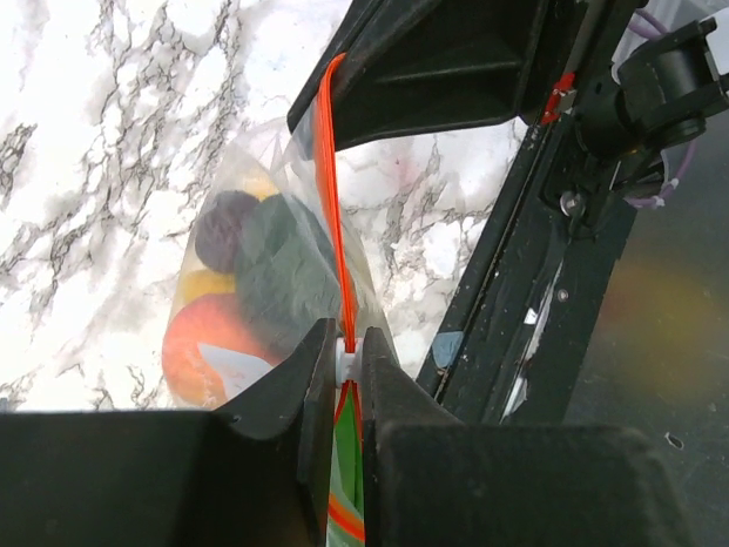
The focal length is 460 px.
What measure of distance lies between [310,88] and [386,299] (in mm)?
279

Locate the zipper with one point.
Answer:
[333,204]

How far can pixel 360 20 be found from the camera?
0.142 metres

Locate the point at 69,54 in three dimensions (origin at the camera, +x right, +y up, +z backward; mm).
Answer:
(-243, 181, -379)

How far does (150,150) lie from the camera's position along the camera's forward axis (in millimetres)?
384

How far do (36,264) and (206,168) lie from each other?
0.487 ft

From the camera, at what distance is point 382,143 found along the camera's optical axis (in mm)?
440

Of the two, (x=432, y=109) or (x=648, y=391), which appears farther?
(x=648, y=391)

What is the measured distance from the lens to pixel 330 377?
3.81 inches

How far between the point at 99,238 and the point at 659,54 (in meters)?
0.475

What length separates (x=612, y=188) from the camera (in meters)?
0.498

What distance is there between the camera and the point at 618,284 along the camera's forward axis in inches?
19.07

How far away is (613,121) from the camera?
17.56 inches

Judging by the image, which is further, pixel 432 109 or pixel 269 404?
pixel 432 109

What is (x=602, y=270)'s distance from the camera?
1.582 ft

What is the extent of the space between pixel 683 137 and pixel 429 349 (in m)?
0.284

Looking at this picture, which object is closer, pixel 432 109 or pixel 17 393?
pixel 432 109

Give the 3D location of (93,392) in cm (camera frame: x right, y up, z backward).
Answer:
(-20.5, -9.0, -34.5)
